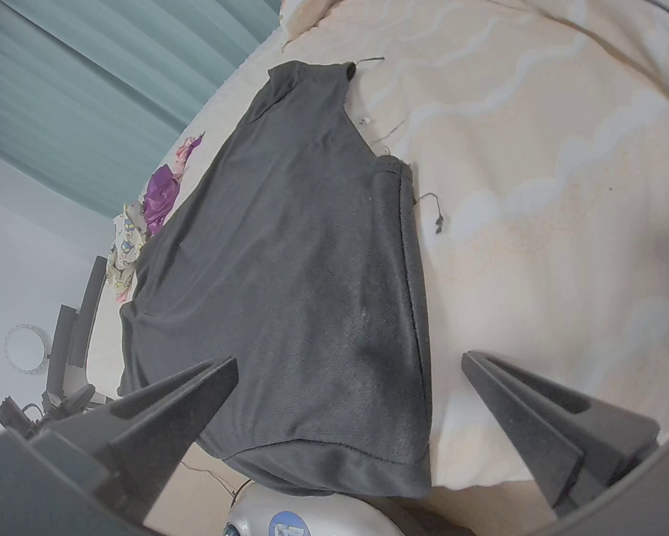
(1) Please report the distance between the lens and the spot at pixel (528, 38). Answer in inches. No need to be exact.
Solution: 4 inches, roughly.
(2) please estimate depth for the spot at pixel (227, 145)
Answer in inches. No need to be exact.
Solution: The depth is 14 inches.
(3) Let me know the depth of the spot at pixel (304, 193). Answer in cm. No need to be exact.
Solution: Depth: 18 centimeters.
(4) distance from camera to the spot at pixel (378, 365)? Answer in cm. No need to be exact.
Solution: It's 11 centimeters away.
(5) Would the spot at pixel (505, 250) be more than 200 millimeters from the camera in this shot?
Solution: Nope
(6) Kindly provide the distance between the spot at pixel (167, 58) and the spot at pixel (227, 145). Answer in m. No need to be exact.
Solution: ~1.55 meters
